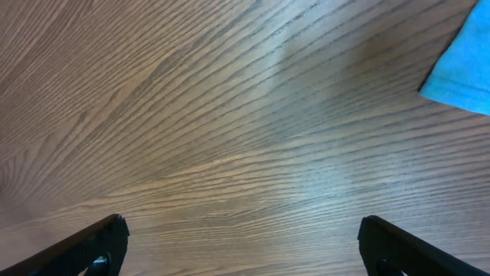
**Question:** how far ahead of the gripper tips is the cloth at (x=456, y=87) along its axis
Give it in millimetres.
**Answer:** 106 mm

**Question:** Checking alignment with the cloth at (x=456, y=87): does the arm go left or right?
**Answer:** Right

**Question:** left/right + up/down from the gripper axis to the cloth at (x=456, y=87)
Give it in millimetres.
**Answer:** Right: 154 mm; up: 30 mm

